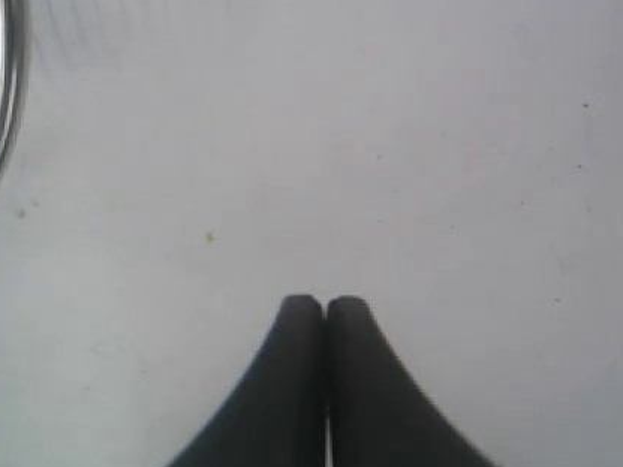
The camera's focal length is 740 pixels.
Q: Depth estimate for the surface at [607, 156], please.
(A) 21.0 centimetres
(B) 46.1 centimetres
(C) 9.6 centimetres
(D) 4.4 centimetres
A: A
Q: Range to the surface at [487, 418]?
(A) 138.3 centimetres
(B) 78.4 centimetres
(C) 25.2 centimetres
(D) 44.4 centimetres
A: C
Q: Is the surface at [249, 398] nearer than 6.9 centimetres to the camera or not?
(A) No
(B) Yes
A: A
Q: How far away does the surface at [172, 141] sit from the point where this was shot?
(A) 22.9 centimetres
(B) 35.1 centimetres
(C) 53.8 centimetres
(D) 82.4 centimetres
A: A
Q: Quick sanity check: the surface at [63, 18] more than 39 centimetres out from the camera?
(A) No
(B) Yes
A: A
